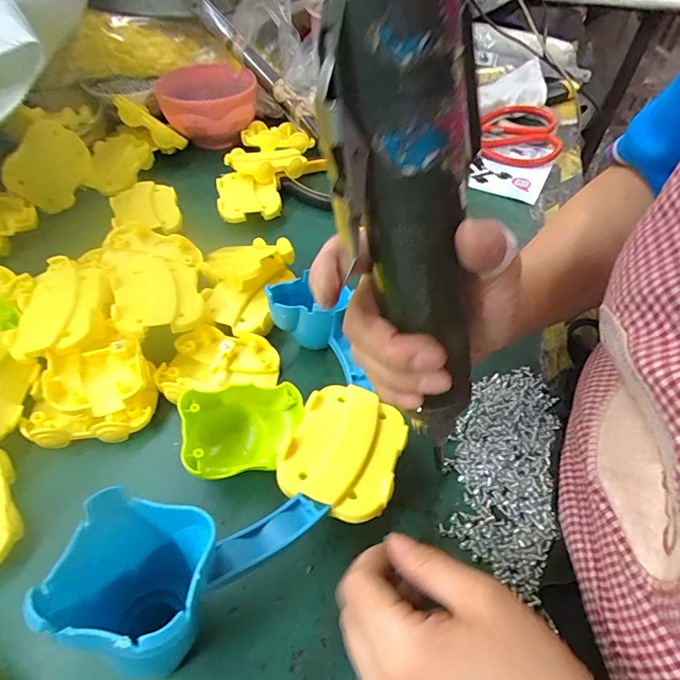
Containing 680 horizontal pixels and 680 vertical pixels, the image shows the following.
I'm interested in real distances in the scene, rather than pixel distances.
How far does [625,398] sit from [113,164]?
0.510m

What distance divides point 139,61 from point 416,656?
2.019 ft

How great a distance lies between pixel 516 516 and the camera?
10.67 inches

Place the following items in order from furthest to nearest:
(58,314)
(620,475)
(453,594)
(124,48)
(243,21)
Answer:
(243,21) > (124,48) > (58,314) > (620,475) > (453,594)

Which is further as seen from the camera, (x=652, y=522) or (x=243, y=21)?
(x=243, y=21)

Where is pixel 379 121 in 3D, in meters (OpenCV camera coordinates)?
(0.013, -0.071, 0.141)

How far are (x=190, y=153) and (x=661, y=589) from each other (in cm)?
57.3

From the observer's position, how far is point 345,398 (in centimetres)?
28.2

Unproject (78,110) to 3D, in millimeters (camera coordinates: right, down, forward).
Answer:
(-286, -250, 475)

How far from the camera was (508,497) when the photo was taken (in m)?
0.278

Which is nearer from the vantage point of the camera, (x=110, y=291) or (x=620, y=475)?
(x=620, y=475)

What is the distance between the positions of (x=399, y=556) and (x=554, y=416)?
169 millimetres

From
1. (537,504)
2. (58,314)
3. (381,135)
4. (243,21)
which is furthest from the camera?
(243,21)

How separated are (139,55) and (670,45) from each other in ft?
4.158

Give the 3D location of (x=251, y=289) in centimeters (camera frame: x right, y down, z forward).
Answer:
(-7.3, -4.2, 35.8)

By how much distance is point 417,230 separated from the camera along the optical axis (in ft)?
0.529

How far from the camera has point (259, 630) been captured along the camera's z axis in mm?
234

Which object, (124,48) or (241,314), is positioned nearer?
(241,314)

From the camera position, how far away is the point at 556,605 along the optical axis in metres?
0.239

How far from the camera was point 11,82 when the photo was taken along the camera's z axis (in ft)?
1.084

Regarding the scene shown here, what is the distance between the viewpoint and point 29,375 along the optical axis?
1.000 feet

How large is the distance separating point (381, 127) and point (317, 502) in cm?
17.4

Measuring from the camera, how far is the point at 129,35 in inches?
19.01
